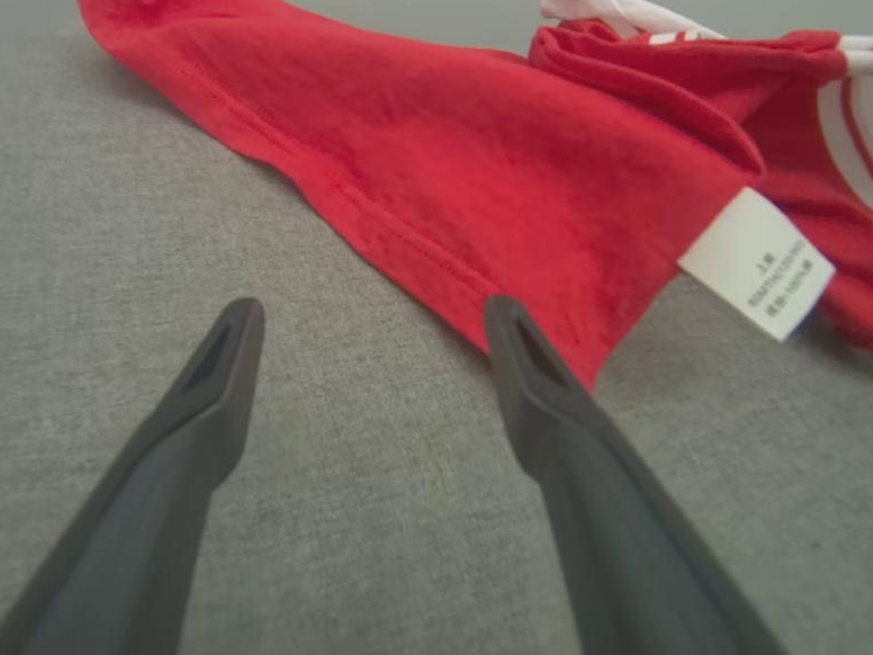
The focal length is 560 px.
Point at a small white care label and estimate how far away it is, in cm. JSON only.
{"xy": [750, 259], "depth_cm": 13.2}
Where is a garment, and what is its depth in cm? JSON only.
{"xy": [515, 184], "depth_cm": 16.5}
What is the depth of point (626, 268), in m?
0.149
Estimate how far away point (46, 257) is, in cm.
15.1
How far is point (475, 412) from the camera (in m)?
0.144
